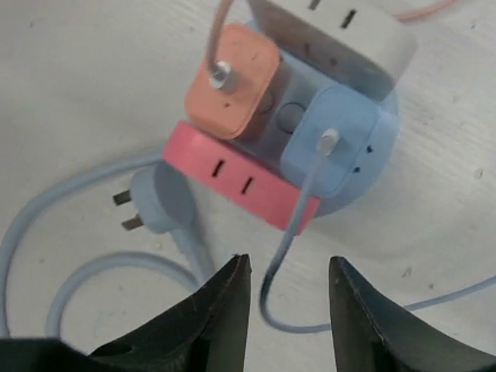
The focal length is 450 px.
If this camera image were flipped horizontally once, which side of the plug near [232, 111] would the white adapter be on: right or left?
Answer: left
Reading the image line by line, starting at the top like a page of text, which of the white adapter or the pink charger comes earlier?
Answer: the white adapter
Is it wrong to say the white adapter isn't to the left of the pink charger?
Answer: no
